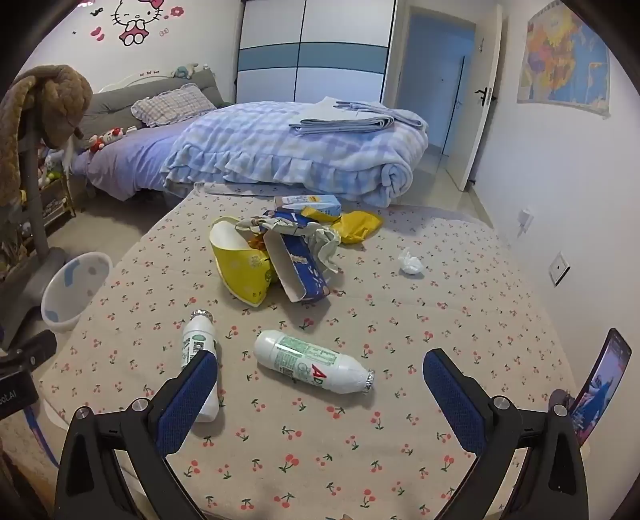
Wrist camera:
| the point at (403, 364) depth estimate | 25.3 centimetres. |
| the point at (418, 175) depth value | 191.8 centimetres. |
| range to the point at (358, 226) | 42.5 centimetres. |
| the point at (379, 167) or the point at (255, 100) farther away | The point at (255, 100). |
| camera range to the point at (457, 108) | 264.5 centimetres. |
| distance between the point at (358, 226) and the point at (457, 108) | 393.2 centimetres. |
